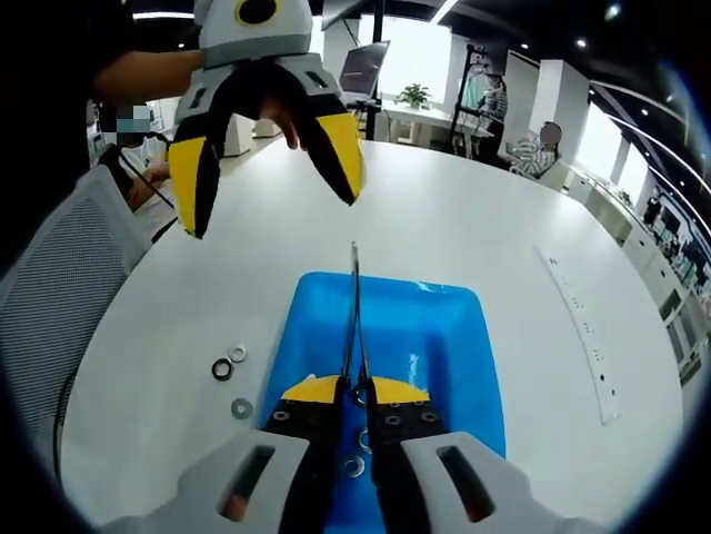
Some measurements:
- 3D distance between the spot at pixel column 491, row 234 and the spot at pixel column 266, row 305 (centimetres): 31.7
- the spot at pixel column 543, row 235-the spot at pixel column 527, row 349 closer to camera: spot at pixel column 527, row 349
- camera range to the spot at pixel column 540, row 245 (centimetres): 30.7
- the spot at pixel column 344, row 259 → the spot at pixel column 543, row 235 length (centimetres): 38.0
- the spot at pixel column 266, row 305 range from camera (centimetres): 19.5
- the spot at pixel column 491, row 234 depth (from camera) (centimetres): 30.9
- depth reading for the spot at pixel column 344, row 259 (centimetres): 24.4
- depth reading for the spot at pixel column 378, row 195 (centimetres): 35.6
